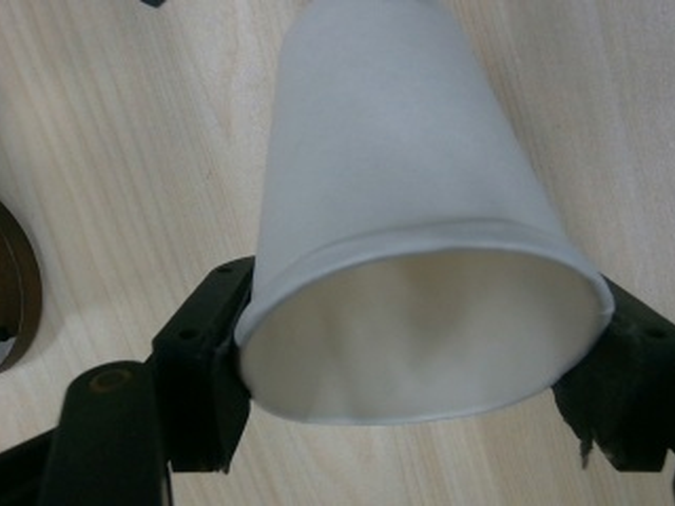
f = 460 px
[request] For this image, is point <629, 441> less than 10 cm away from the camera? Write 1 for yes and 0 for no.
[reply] 1
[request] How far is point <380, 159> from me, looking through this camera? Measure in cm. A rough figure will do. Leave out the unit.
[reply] 6
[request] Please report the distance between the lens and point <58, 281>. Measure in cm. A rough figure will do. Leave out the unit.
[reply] 23
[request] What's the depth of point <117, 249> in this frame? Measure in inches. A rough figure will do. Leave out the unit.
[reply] 9
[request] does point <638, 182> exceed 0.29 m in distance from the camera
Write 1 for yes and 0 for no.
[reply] 0
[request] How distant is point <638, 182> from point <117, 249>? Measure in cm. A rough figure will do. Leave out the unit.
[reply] 22
